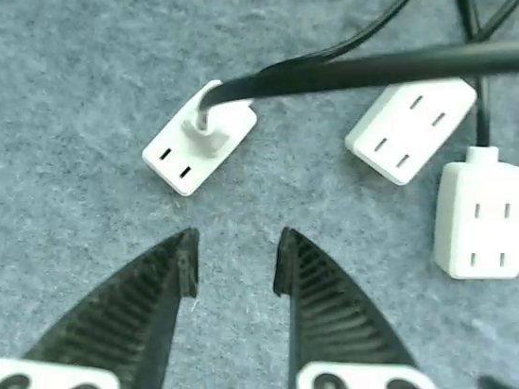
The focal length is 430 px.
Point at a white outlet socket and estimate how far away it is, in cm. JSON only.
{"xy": [198, 137], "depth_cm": 18.1}
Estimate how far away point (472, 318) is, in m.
0.20
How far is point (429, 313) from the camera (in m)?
0.20
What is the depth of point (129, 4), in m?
0.20
